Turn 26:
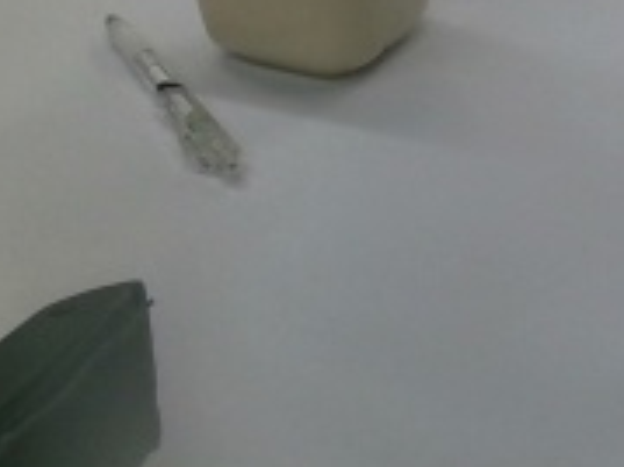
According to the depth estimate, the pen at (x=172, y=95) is 302 mm from the camera.
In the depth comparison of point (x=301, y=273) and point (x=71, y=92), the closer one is point (x=301, y=273).
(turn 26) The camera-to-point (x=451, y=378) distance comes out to 186 mm.
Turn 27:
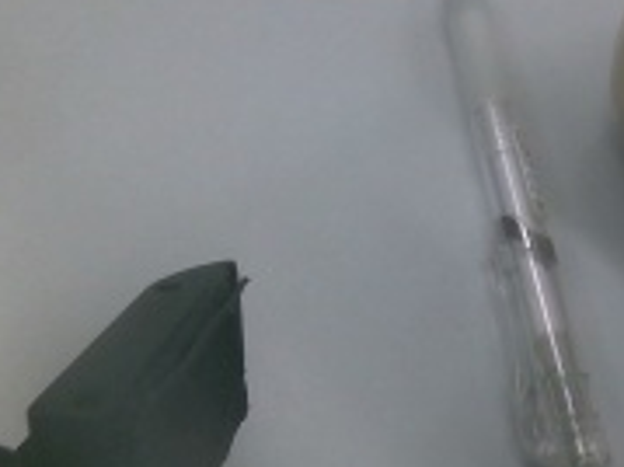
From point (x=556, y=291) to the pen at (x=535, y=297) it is 5 mm.
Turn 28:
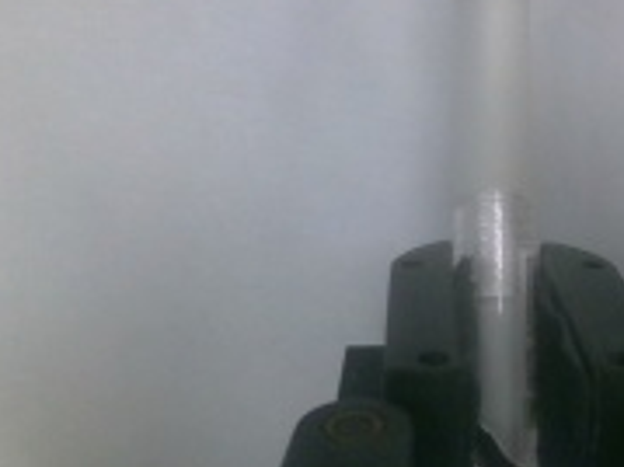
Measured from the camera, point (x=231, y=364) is 125 mm away.
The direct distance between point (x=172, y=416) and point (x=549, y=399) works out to 65 mm.
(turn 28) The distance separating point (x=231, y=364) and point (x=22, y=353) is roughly 35 mm.
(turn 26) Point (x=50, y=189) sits 272 mm from the camera.
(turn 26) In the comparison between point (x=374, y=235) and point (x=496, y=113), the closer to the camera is point (x=374, y=235).
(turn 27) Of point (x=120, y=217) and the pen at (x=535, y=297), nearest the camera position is the pen at (x=535, y=297).
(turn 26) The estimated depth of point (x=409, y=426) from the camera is 177 mm.
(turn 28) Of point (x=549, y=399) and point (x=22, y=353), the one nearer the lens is point (x=549, y=399).
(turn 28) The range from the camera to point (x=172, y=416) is 124 mm.
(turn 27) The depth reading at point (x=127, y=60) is 211 mm.
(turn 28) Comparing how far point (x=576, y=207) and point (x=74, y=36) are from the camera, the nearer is point (x=576, y=207).
